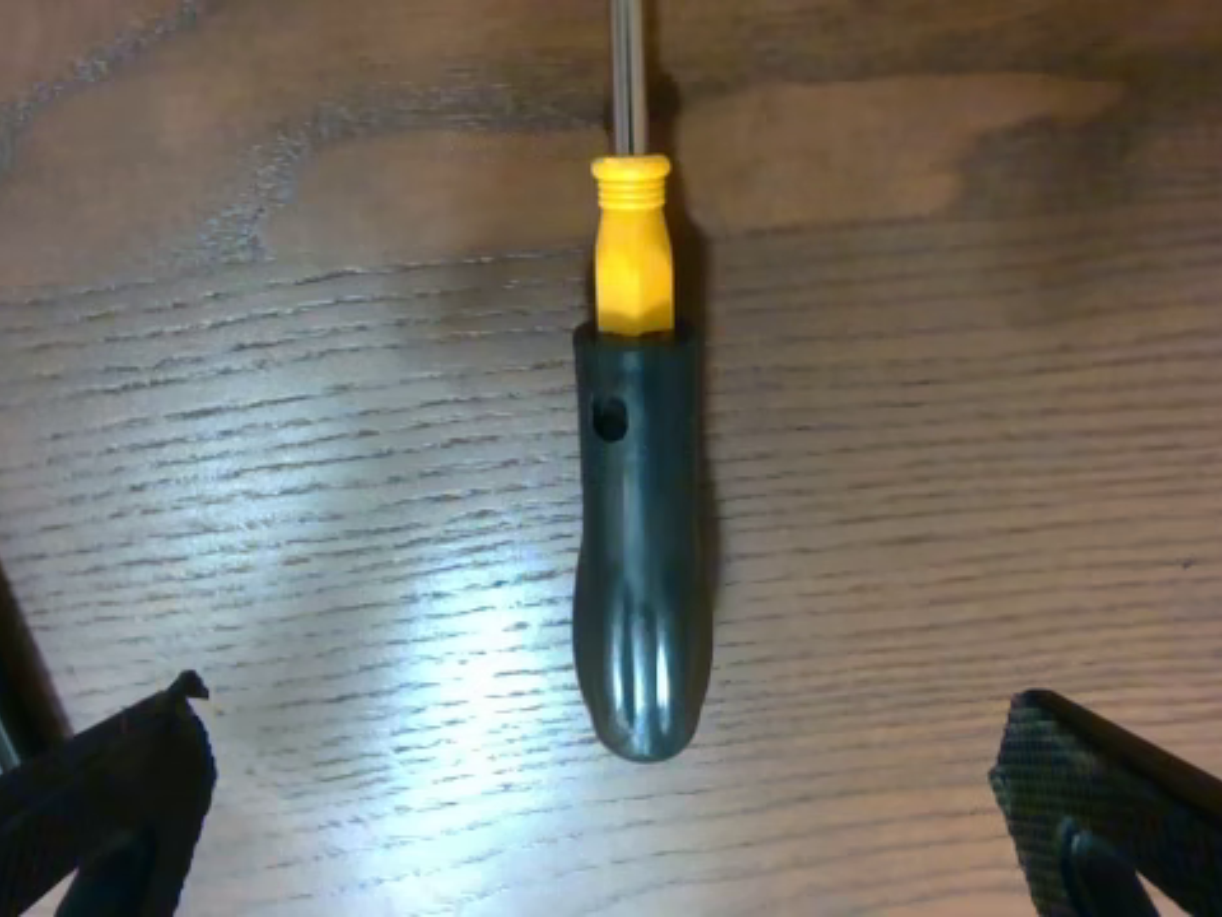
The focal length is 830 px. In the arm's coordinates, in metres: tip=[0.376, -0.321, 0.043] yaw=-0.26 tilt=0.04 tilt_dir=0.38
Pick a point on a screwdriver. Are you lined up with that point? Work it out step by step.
Screwdriver: at (640, 569)
Where the gripper would land: (589, 582)
Error right in the picture ≈ 0.008 m
Error up in the picture ≈ 0.004 m
Picture right, in the arm's axes = (cos(yaw), sin(yaw)) = (cos(-0.26), sin(-0.26)) = (0.966, -0.257)
Picture up, in the arm's axes = (-sin(yaw), cos(yaw)) = (0.257, 0.966)
Move = error right · picture right + error up · picture up = 0.008 · (0.966, -0.257) + 0.004 · (0.257, 0.966) = (0.009, 0.002) m
Goal = tip + move = (0.376, -0.321) + (0.009, 0.002) = (0.385, -0.319) m
Distance to move = √(0.009² + 0.002²) = 0.009 m
Lined up (within 0.02 m)? 0.009 < 0.02, so yes
